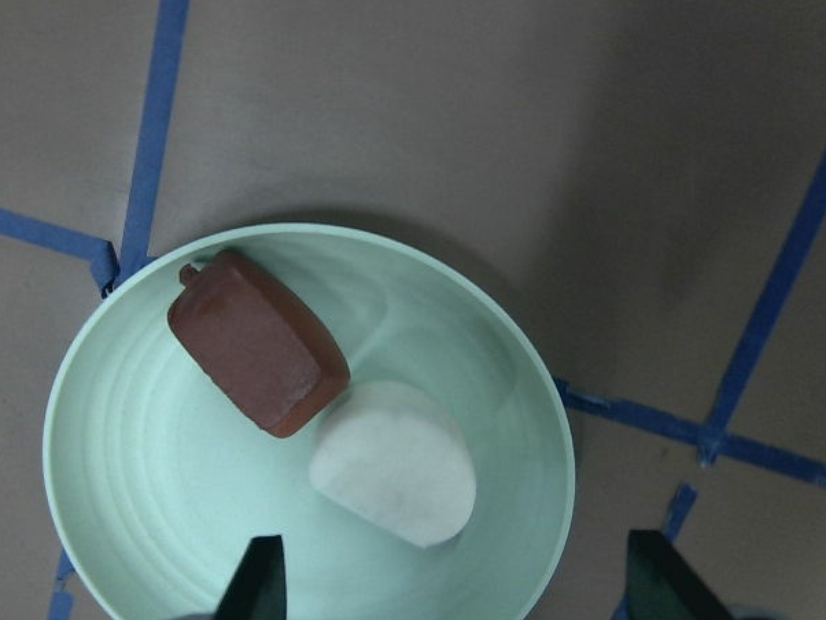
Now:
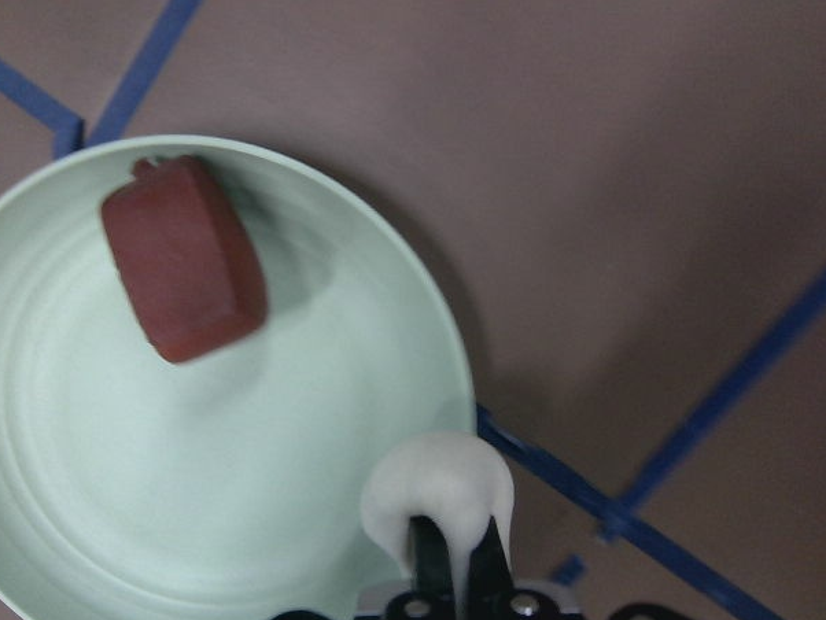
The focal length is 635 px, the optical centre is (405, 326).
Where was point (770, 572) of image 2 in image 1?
out of view
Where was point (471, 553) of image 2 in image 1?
on the gripper
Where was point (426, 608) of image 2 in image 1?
on the gripper
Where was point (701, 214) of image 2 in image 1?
out of view
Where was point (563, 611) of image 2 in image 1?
on the gripper
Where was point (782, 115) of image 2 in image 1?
out of view
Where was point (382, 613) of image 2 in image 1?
on the gripper
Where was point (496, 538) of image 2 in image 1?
on the gripper
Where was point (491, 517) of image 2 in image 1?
on the gripper
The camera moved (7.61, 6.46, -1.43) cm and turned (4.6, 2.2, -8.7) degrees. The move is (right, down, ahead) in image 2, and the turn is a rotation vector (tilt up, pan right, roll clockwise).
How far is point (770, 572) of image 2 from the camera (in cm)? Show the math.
In image 1: out of view, so can't triangulate
Estimated depth ≈ 26.3 cm
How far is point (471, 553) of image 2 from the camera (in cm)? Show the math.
In image 1: it moves with the camera, so can't triangulate
Estimated depth ≈ 13.9 cm
